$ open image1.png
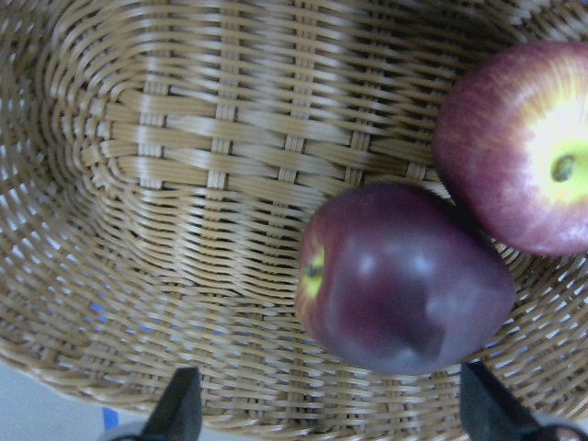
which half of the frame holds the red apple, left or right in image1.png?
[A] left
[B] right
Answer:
B
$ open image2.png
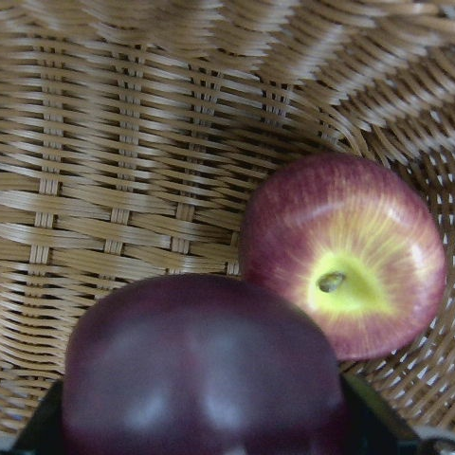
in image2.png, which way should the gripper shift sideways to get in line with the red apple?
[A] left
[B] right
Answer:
B
